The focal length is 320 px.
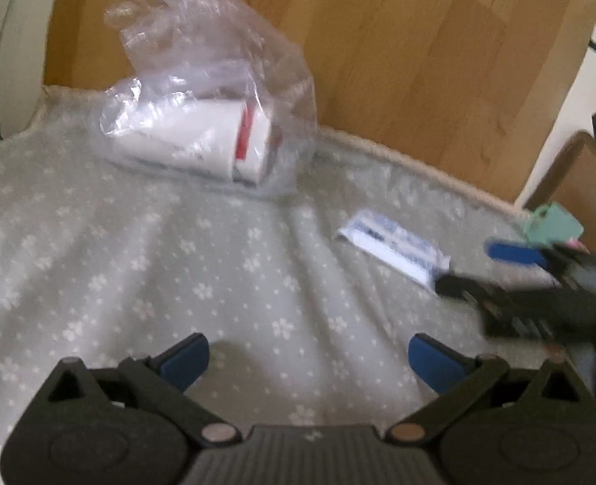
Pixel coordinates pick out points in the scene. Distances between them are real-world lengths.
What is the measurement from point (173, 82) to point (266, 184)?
0.122 meters

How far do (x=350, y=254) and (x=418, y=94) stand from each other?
0.237m

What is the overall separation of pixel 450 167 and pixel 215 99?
32.5 cm

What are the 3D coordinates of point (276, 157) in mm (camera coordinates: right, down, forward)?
(-19, -73, 266)

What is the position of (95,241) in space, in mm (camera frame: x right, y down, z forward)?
(-127, -2, 171)

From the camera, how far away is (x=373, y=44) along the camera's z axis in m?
0.303

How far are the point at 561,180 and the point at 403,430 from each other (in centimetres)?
55.2

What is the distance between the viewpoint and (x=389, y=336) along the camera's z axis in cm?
18.5

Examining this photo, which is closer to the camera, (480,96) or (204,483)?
(204,483)

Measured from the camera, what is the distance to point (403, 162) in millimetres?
393

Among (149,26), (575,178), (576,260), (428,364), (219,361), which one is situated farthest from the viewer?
(575,178)

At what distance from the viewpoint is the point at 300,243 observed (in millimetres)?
238

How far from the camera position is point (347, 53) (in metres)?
0.311

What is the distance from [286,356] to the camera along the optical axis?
0.151 meters

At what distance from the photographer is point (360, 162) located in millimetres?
392

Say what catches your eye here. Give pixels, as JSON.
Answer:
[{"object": "crumpled clear plastic bag", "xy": [220, 96]}]

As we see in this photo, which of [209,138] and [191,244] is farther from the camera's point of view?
[209,138]

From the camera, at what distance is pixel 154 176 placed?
25.4 centimetres
